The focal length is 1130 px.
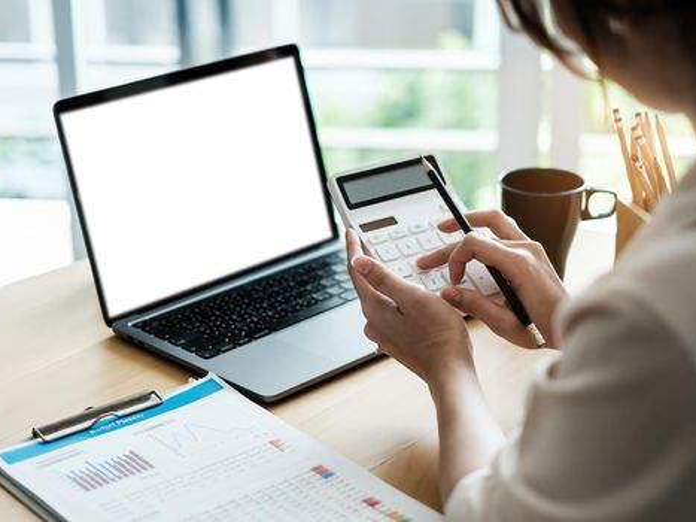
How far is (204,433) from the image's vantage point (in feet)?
3.16

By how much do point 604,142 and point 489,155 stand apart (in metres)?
0.41

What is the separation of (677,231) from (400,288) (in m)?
0.41

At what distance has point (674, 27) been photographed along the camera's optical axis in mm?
601

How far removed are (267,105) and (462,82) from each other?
170cm

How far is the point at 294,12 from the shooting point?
2.80 metres

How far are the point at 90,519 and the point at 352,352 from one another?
1.20ft

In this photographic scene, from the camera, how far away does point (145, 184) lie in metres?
1.22

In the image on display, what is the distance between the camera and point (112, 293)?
1182 mm

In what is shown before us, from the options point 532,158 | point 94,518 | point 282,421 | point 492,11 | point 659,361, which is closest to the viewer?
point 659,361

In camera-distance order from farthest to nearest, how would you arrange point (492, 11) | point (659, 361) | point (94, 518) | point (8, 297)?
point (492, 11)
point (8, 297)
point (94, 518)
point (659, 361)

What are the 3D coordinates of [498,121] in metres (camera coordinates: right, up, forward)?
(0.30, 0.28, 2.25)

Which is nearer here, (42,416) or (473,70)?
(42,416)

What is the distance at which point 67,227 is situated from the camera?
3.09 metres

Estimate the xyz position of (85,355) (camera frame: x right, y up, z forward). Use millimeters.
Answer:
(-269, -97, 1152)

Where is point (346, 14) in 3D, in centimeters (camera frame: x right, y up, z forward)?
(0, 62, 284)

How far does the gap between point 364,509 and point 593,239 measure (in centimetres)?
76

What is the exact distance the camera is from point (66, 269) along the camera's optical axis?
139cm

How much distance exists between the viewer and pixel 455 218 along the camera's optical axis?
1.12m

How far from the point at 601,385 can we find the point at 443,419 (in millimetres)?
324

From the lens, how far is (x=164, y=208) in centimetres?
124

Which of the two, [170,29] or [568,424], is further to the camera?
[170,29]

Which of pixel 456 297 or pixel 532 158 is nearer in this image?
pixel 456 297
